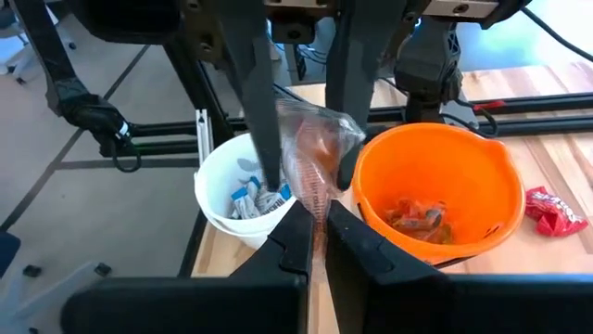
The camera sees the candy at a depth of 9.9 cm.
The real-world width of the orange bowl is close to 16.5 cm.
